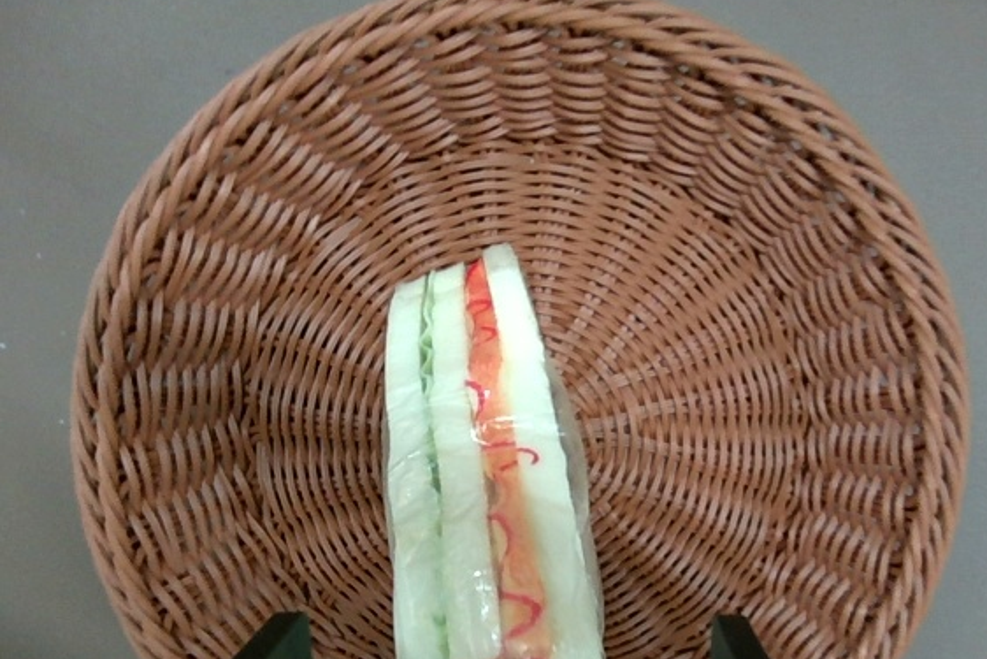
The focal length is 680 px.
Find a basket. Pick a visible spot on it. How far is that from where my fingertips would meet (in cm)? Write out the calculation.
Where the fingertips would meet: at (516, 626), depth: about 16.3 cm
Basket: at (754, 276), depth: about 25.9 cm
Forward = object depth - fingertip depth = 25.9 - 16.3 = 9.6 cm
Right of the fingertips: about 8.3 cm
Down from the fingertips: about -10.2 cm
Straight-line distance = sqrt(forward^2 + right^2 + down^2) = sqrt(9.6^2 + 8.3^2 + (-10.2)^2) = 16.3 cm
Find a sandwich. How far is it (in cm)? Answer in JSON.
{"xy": [489, 506], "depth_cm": 17.7}
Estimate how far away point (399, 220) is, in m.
0.255
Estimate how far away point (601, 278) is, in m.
0.257
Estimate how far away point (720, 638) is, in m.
0.136
